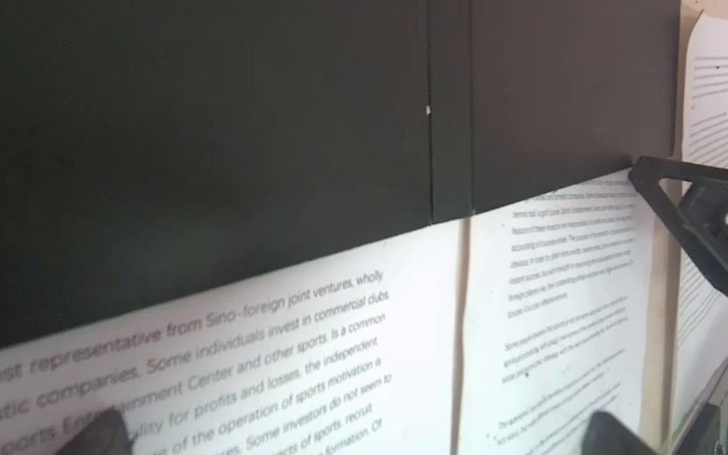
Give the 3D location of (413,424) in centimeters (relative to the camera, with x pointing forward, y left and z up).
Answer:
(17.2, -1.6, -6.2)

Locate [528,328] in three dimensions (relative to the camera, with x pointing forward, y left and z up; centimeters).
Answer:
(21.8, -7.2, -4.0)

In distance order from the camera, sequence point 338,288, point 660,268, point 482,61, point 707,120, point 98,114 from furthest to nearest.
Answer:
1. point 707,120
2. point 660,268
3. point 482,61
4. point 338,288
5. point 98,114

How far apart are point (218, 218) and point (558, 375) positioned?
19.8cm

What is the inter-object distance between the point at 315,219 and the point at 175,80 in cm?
5.0

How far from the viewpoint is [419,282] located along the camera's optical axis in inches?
6.44

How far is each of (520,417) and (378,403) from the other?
9.7cm

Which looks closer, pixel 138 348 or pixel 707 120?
pixel 138 348

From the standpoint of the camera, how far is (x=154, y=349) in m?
0.11

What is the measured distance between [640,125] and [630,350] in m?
0.13

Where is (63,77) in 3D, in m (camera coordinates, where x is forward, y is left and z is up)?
(0.084, 0.056, 0.026)

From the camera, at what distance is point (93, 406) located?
0.328ft

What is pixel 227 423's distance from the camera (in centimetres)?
12.2

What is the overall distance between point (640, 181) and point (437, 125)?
0.17 metres

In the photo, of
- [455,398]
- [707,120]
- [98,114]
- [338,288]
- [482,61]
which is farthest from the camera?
[707,120]

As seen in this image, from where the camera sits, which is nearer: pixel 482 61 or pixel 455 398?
pixel 482 61

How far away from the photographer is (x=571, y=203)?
0.758ft

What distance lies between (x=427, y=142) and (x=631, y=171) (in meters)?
0.18

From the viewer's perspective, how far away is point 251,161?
0.11 metres

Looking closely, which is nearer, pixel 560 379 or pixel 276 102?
pixel 276 102

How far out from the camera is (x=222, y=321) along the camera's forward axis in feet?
0.38

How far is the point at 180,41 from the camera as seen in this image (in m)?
0.10

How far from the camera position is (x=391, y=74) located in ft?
0.45
